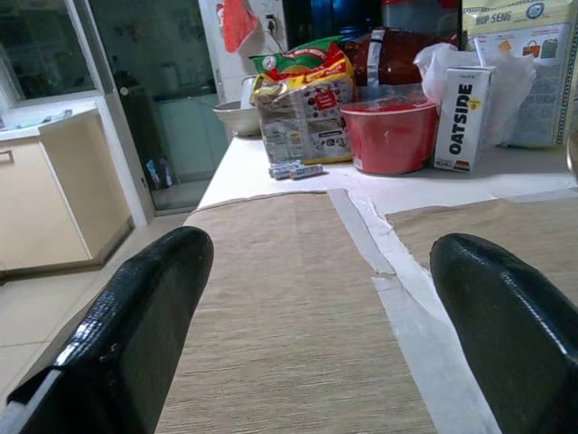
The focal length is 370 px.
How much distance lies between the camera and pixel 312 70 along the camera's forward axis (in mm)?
533

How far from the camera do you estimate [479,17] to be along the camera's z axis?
471mm

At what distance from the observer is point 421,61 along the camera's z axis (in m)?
0.45

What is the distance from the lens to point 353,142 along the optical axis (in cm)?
47.9

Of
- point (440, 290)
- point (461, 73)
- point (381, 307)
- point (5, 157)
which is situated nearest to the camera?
point (440, 290)

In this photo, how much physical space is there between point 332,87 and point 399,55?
11.1 cm

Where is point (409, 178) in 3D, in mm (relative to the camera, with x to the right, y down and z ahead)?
(142, -46, 449)

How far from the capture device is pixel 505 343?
0.229 ft

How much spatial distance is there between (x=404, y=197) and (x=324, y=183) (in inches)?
4.45

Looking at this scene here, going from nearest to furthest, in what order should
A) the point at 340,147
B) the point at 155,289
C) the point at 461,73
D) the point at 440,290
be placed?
1. the point at 155,289
2. the point at 440,290
3. the point at 461,73
4. the point at 340,147

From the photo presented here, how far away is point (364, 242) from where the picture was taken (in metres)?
0.32

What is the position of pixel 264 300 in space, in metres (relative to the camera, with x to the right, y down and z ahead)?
(-0.021, 0.061, 0.262)

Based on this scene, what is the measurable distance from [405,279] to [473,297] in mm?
192

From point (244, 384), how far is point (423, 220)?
0.744ft

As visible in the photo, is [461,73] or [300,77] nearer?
[461,73]

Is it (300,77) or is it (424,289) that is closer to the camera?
(424,289)

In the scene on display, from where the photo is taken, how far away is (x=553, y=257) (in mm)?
263

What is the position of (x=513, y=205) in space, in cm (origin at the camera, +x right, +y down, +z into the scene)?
(20.9, -1.0, 34.6)

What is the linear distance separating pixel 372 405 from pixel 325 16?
61.9 cm

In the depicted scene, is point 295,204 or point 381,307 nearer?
point 381,307

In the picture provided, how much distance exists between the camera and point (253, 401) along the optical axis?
0.19 m

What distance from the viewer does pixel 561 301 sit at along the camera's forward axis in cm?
6.3

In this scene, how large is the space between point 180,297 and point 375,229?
11.03 inches
